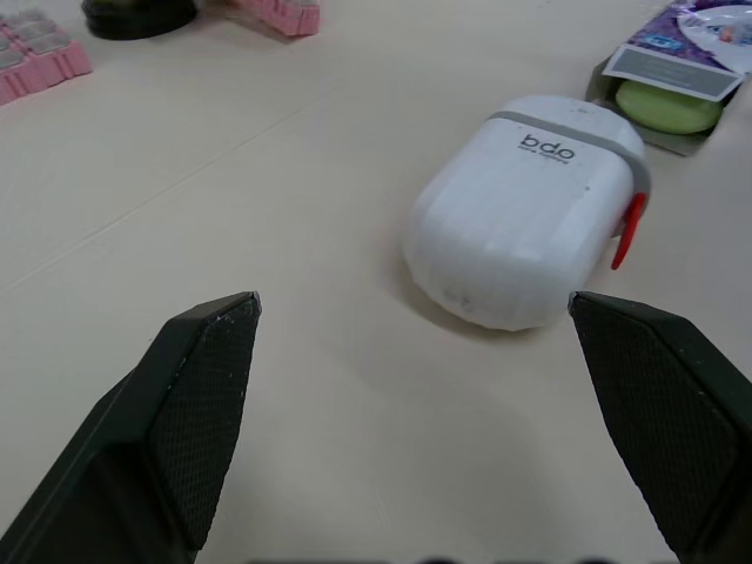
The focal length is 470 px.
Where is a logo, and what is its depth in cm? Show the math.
Pixel: (531, 143)
Edge pixels: (523, 140), (573, 157)
Size in the image = sqrt((573 - 523)^2 + (157 - 140)^2) = 53 px
Real size: about 1.8 cm
Depth = focal length * real size / size in the image = 470 * 1.8 / 53 = 16.0 cm
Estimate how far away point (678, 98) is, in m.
0.219
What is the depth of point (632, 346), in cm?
7.9
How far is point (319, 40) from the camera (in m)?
0.330
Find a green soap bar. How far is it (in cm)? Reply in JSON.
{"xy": [664, 111], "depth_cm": 22.5}
